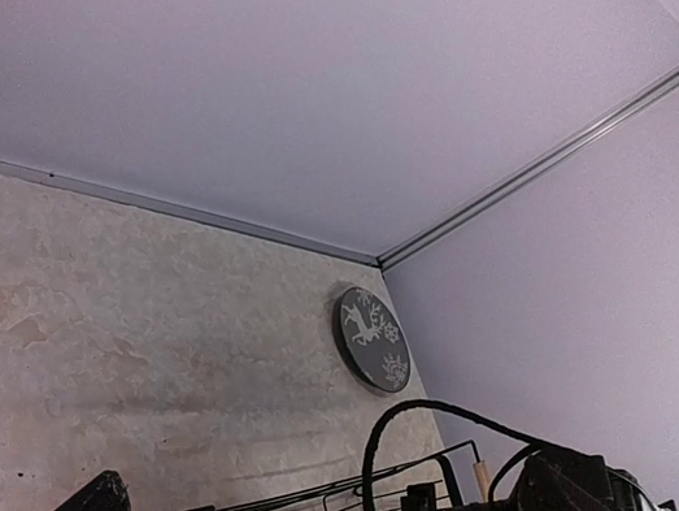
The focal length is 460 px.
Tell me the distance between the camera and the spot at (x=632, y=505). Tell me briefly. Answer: Roughly 10.9 inches from the viewpoint.
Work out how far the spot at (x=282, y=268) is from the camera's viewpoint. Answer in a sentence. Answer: The spot at (x=282, y=268) sits about 30.1 inches away.
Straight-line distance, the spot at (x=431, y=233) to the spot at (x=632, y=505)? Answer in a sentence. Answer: That's roughly 32.3 inches.
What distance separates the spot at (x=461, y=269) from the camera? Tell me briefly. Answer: Looks like 40.4 inches.
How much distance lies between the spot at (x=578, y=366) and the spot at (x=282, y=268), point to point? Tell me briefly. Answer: About 24.4 inches, straight-line.
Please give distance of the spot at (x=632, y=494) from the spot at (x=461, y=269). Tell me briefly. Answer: About 30.0 inches.
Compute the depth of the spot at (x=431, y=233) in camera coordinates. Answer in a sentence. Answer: It's 41.7 inches away.
